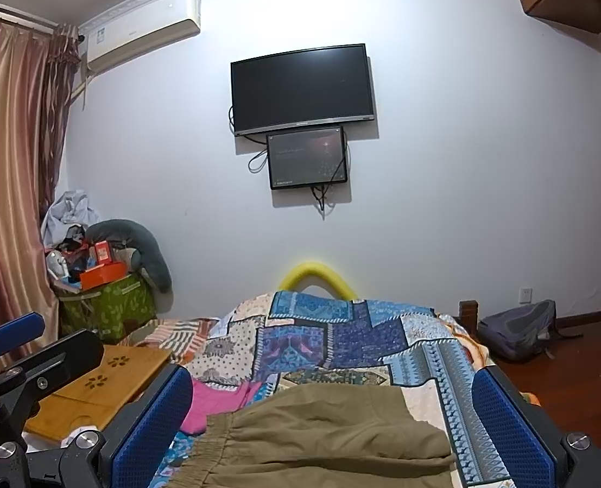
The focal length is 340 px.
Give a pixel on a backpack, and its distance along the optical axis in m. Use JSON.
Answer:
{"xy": [520, 329], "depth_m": 1.414}

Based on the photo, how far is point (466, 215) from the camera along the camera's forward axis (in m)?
1.675

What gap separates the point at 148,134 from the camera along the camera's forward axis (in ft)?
6.060

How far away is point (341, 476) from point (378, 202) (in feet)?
4.950

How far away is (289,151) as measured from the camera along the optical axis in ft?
5.502

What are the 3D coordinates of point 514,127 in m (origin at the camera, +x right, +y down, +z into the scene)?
(1.199, -0.703, 1.555)

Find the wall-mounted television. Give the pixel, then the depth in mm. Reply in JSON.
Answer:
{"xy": [303, 85], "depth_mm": 1614}

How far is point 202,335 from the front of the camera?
122.9cm

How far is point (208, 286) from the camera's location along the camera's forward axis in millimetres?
1922

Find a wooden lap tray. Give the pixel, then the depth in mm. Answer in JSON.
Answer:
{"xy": [107, 389], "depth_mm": 763}

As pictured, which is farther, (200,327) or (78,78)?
(78,78)

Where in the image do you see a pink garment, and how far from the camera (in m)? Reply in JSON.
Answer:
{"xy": [219, 400], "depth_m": 0.680}

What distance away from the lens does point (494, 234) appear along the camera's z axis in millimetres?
1669

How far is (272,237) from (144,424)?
1756mm

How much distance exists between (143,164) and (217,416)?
69.67 inches

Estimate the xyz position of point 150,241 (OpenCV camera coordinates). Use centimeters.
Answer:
(-87.2, -3.0, 180.6)

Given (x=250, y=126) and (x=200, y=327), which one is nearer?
(x=200, y=327)

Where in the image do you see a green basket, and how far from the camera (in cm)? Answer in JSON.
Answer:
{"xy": [107, 308], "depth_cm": 152.1}

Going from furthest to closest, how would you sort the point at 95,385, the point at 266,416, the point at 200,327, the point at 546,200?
the point at 546,200 → the point at 200,327 → the point at 95,385 → the point at 266,416

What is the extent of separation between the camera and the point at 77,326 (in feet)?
5.079

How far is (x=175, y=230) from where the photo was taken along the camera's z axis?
6.231 ft

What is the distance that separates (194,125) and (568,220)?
7.627ft
